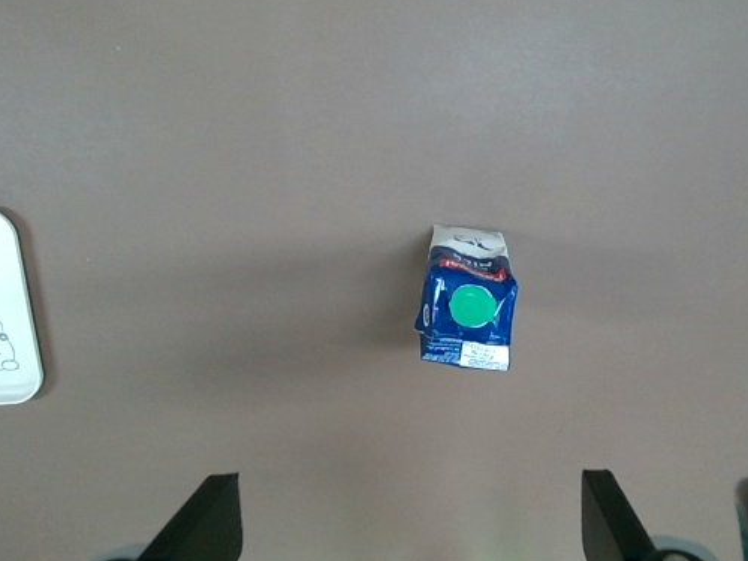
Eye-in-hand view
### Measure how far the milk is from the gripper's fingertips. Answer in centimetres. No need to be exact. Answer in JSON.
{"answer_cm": 27}

